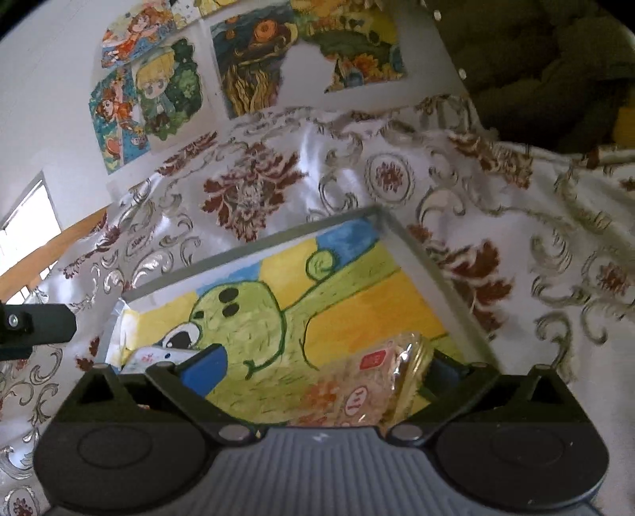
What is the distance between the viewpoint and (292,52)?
2.211ft

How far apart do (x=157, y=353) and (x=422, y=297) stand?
0.28 m

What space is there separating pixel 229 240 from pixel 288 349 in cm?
19.3

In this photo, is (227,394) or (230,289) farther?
(230,289)

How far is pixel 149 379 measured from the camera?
2.87 inches

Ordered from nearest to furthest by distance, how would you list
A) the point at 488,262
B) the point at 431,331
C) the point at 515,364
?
the point at 515,364 < the point at 431,331 < the point at 488,262

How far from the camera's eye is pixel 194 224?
40.7cm

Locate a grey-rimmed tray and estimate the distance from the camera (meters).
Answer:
[429, 270], 0.252 meters

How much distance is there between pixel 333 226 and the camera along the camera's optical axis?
344 mm

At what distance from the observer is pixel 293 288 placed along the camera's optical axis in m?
0.31

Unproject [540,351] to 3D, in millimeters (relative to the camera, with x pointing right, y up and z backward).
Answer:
(167, -57, -173)

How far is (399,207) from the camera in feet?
1.11

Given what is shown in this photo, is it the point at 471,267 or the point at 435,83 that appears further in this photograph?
the point at 435,83

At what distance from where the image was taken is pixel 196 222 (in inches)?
16.07

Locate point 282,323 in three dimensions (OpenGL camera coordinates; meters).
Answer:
(-0.038, -0.046, -0.282)

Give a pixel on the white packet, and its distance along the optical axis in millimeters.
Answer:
(151,355), 282 millimeters

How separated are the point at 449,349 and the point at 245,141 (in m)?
0.48

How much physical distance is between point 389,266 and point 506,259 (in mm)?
125

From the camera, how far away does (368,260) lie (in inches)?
12.32
